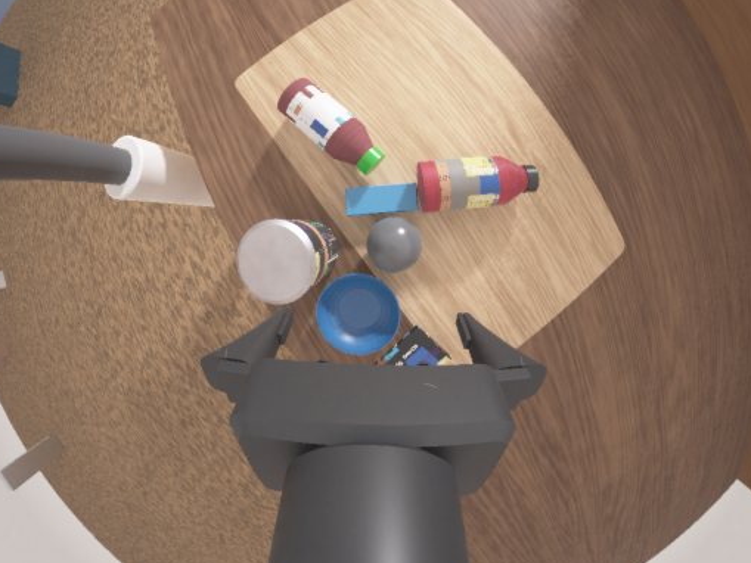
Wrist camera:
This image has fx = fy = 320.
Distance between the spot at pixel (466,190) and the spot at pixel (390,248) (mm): 92
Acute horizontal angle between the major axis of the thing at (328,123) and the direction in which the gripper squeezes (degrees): 41
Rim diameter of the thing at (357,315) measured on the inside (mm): 86
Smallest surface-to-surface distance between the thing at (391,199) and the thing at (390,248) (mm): 7
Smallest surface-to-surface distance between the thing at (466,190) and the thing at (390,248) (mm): 16
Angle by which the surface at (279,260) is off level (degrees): 0
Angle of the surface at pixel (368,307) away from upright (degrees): 90
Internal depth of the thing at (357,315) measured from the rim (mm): 28
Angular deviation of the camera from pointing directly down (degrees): 10
